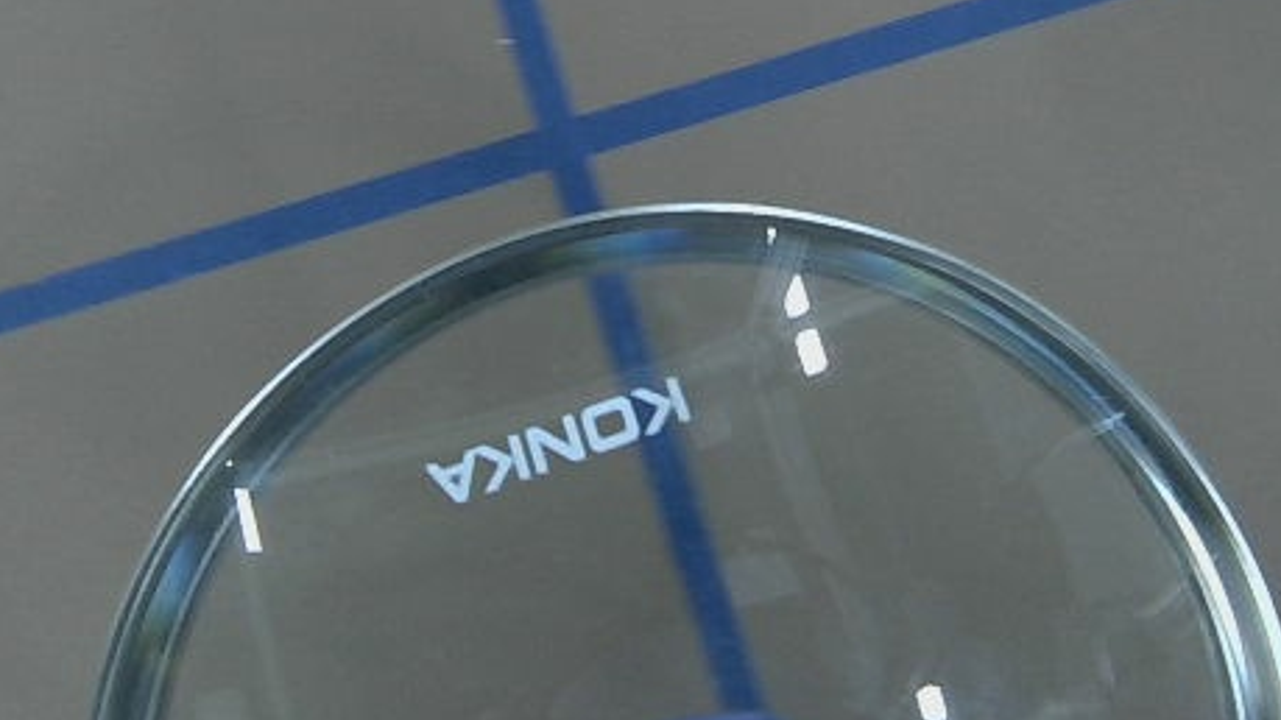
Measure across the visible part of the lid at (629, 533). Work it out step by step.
Real span ≈ 16.8 cm
Opposite edges: (160, 533), (1234, 533)
Span in the image = 1234 - 160 = 1074 px
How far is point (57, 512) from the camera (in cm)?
31.2
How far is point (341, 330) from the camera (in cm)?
20.6
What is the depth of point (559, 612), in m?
0.28
